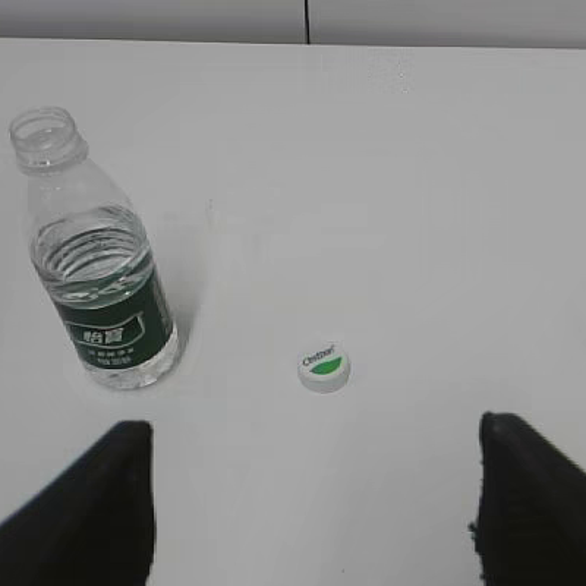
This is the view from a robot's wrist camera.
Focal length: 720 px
What is the longest dimension of the bottle? Around 16.3 centimetres long.
Which one is farther, camera-wise: the white cap or the bottle? The farther one is the white cap.
gripper aperture needed for the white cap? Something like 3.0 centimetres.
Quick check: width of the bottle? Looks like 5.6 centimetres.
What is the true 3D distance from the bottle @ (88, 242) to the white cap @ (325, 362)? 14.8 centimetres
